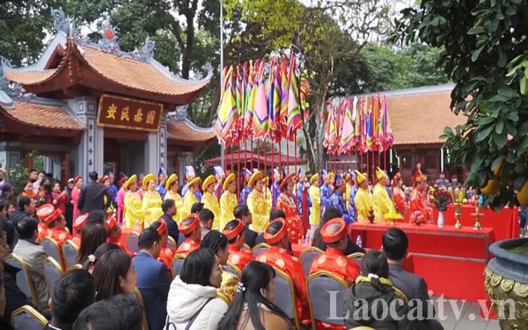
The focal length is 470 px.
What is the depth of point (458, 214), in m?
6.13
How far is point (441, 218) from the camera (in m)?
6.02
